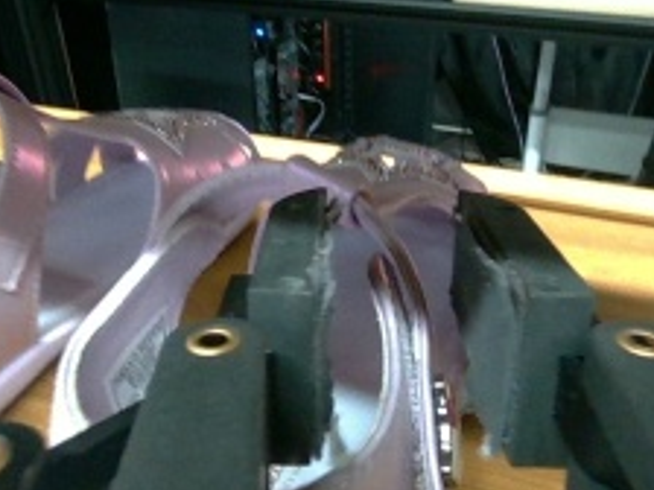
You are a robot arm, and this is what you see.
> What is the distance between the camera and point x=127, y=53 (feet)?
5
